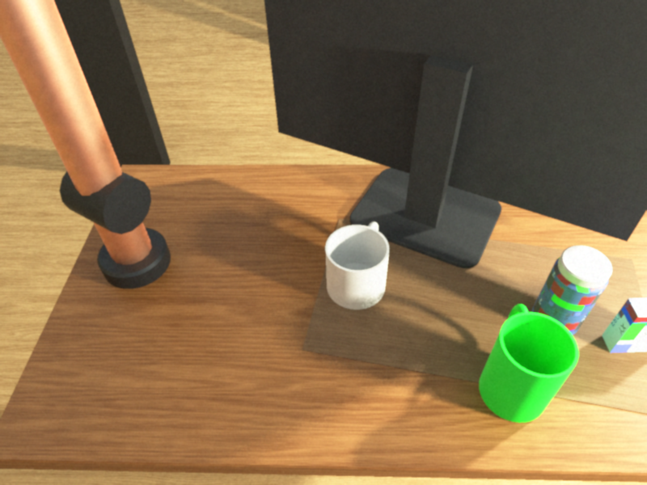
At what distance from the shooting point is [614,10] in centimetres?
51.1

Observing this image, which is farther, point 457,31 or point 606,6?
point 457,31

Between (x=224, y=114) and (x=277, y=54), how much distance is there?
153.9 cm

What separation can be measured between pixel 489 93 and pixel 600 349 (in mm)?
368

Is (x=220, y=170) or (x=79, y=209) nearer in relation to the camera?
(x=79, y=209)

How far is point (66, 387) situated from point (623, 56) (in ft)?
2.519

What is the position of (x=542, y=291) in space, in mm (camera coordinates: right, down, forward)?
(289, 65, 658)

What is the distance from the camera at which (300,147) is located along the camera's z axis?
2046 mm

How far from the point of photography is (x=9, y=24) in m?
0.476

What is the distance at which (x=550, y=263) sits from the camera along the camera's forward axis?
0.761 metres

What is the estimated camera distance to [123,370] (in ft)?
2.154

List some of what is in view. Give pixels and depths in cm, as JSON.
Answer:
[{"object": "jar", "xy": [573, 286], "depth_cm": 59.8}, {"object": "monitor", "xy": [471, 110], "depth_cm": 66.3}, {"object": "mug", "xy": [357, 255], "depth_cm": 75.3}]

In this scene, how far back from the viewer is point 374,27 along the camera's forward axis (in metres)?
0.653

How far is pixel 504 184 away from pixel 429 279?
174 mm

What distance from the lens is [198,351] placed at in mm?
674

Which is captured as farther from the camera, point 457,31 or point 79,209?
point 79,209

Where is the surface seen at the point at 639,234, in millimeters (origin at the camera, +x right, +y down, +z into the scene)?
(507, -12, 799)

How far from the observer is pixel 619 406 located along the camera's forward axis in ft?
1.988
